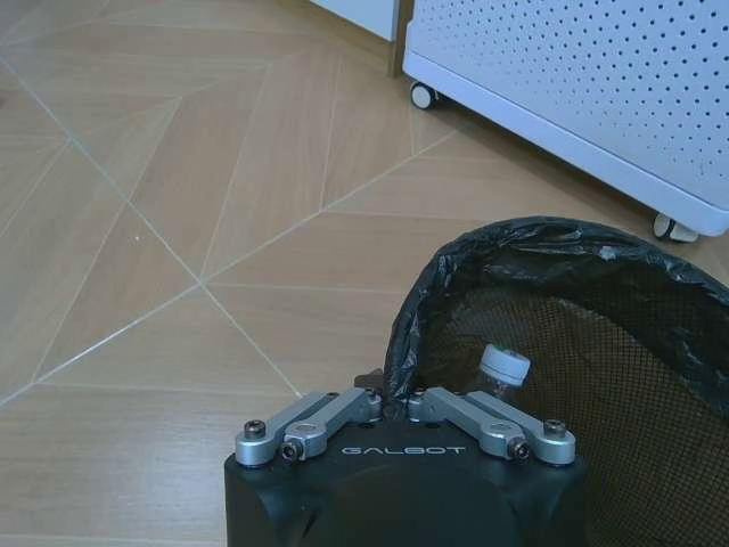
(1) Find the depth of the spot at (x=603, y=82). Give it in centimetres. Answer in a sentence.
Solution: The spot at (x=603, y=82) sits about 56.3 cm away.
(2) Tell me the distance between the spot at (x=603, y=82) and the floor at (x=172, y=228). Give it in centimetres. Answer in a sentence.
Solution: It's about 59.9 cm.
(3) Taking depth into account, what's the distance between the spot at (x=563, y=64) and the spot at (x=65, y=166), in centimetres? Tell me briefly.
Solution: Somewhere around 74.4 cm.
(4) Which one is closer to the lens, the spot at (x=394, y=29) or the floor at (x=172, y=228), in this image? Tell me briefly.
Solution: Going with the floor at (x=172, y=228).
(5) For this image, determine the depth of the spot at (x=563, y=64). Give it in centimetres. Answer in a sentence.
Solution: It's about 58.8 cm away.
